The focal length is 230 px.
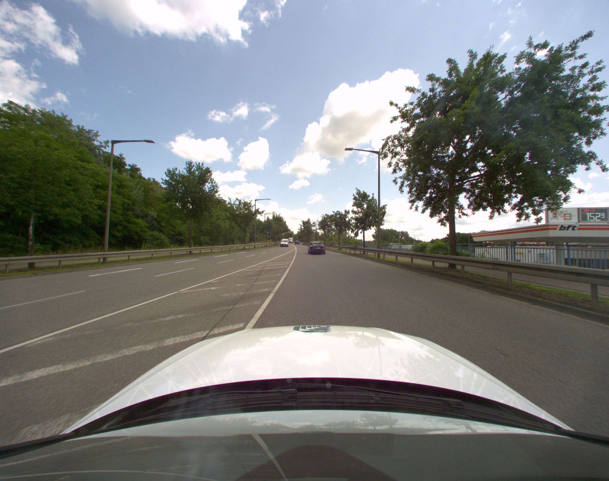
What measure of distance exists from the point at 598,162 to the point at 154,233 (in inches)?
1364

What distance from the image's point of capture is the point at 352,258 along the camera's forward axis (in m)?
19.6

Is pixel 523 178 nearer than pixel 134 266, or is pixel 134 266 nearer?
pixel 523 178

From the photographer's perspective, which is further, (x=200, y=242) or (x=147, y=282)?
(x=200, y=242)

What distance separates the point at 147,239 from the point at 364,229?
2489 centimetres

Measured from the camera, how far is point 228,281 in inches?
356

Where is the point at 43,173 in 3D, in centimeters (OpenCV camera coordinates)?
(-1467, -356, 1259)

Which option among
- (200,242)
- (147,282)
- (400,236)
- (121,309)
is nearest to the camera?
(121,309)

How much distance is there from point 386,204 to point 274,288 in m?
18.2

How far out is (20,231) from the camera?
16.3 m

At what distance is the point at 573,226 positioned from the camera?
14641 millimetres

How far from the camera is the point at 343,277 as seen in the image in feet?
31.2

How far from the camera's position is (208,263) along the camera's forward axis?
54.5 feet

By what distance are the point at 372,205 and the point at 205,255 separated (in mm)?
17804

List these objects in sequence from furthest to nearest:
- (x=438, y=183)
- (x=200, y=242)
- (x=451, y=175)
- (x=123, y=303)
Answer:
(x=200, y=242), (x=438, y=183), (x=451, y=175), (x=123, y=303)

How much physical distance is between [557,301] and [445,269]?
4.76 metres

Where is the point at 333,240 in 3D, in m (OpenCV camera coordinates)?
(6.20, 0.27, 56.51)

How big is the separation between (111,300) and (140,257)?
16526mm

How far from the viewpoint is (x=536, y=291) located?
5762 mm

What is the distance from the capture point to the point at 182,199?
22.3 m

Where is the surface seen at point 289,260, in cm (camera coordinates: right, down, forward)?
(-151, 169, 1824)

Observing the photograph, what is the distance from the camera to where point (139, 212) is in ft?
91.2

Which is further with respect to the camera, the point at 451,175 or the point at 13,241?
the point at 13,241
